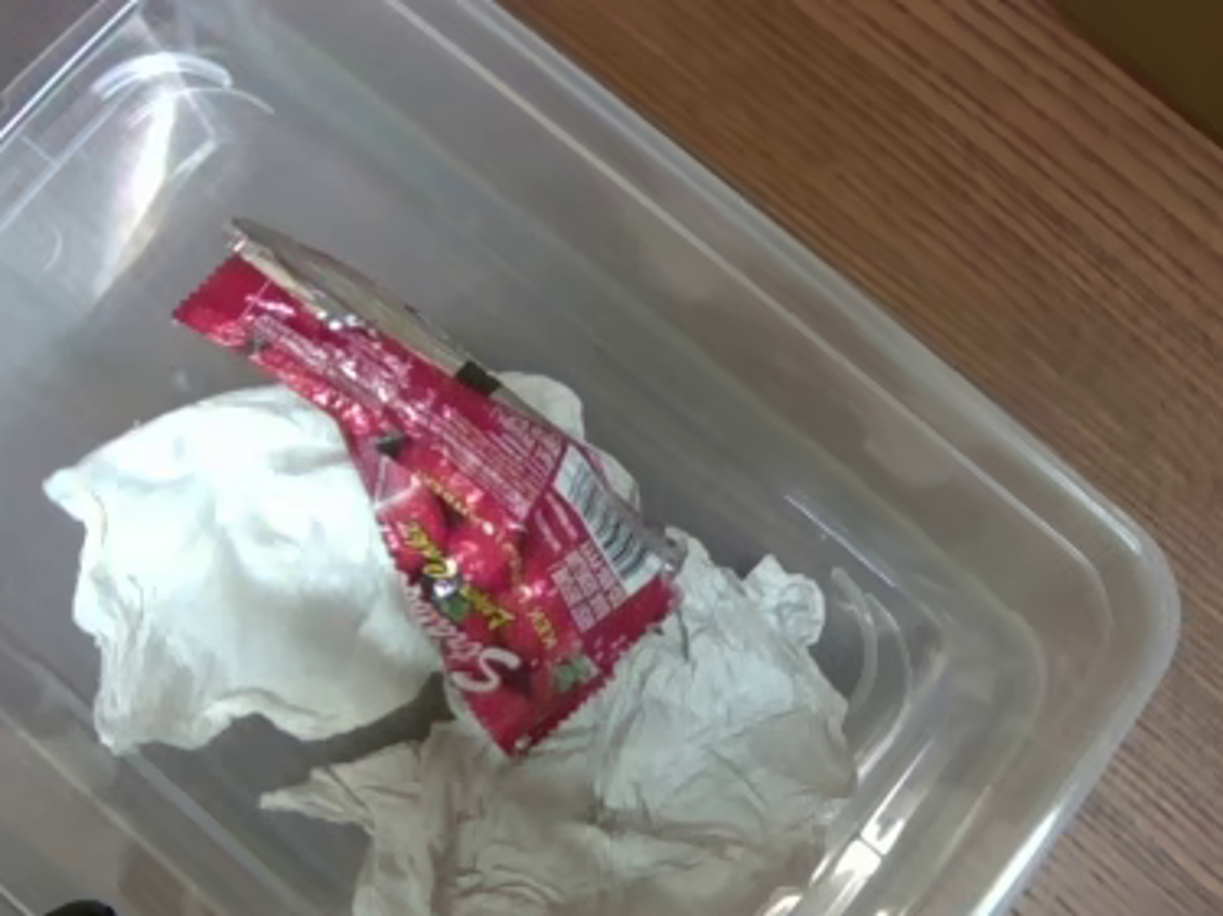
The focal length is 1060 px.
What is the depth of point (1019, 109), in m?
0.304
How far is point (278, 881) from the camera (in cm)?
27.9
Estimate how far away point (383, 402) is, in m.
0.245
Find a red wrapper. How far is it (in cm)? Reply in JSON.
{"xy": [533, 565], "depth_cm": 24.6}
